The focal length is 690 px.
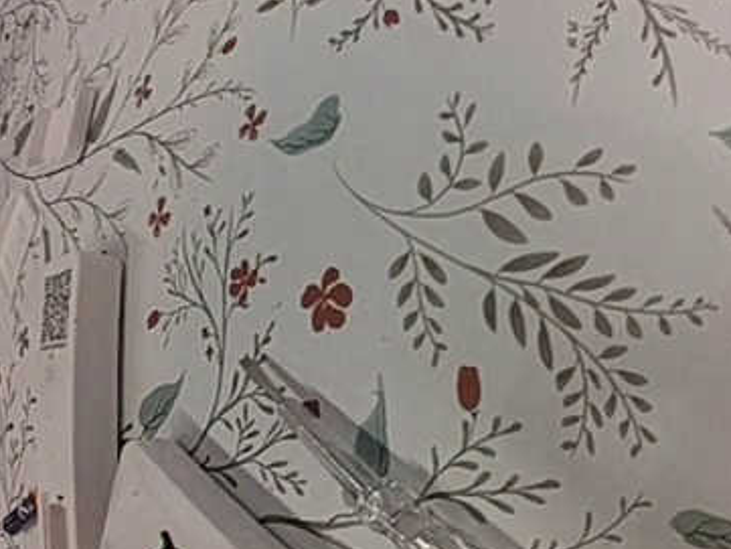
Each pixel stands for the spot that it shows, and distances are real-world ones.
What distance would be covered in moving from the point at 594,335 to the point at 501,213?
3.4 cm

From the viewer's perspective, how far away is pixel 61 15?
36.3 centimetres

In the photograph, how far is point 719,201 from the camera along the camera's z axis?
0.114 metres

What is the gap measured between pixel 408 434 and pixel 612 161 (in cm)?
7.4

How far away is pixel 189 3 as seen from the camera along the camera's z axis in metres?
0.255

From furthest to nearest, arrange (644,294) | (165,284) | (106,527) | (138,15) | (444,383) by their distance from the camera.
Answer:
(138,15), (165,284), (106,527), (444,383), (644,294)

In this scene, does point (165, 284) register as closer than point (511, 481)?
No

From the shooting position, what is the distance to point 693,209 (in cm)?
11.7

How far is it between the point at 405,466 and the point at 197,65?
0.536 feet

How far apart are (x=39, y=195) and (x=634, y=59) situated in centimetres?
29.7

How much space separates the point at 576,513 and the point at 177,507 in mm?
109

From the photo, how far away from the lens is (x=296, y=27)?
205 mm

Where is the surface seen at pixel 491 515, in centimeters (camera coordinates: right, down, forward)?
(2.5, 5.0, 13.6)

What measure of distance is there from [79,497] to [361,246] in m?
0.138

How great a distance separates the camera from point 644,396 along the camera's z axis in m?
0.118

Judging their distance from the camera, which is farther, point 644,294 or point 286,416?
point 286,416

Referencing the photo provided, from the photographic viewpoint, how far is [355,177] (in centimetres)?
17.6

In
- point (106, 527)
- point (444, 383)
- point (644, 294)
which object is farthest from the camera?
point (106, 527)

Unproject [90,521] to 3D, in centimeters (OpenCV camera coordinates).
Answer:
(-9.7, 8.5, 21.9)

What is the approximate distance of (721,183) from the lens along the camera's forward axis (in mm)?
114

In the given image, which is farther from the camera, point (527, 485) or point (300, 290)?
point (300, 290)

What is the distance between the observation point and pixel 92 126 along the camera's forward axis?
0.296 m

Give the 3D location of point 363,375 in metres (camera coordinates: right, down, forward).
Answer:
(-0.001, 0.024, 0.164)
